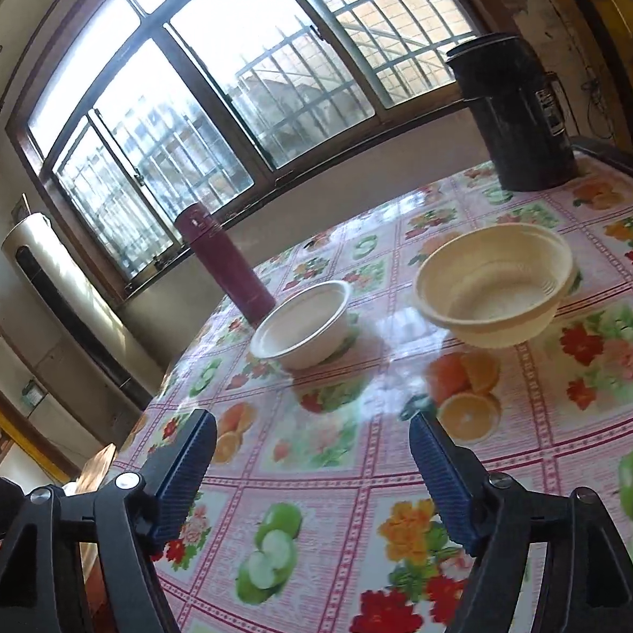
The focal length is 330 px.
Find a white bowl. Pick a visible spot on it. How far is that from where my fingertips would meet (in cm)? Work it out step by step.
Where the fingertips would meet: at (312, 418), depth ≈ 12.9 cm
White bowl: at (301, 326), depth ≈ 41.4 cm
Forward = object depth - fingertip depth = 41.4 - 12.9 = 28.5 cm
Right of the fingertips ≈ -1.1 cm
Down from the fingertips ≈ -3.8 cm
Distance = √(forward² + right² + down²) = √(28.5² + (-1.1)² + (-3.8)²) = 28.8 cm
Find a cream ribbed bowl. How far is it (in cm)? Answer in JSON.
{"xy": [494, 291], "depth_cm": 27.4}
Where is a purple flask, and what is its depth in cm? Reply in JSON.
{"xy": [224, 264], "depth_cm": 52.7}
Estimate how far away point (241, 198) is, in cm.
151.0
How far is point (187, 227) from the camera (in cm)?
48.8
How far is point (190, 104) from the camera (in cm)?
127.4
